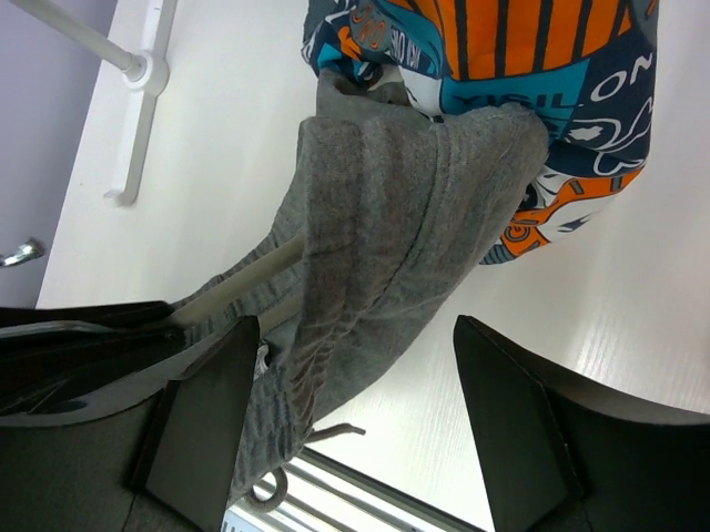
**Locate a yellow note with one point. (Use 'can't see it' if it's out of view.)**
can't see it

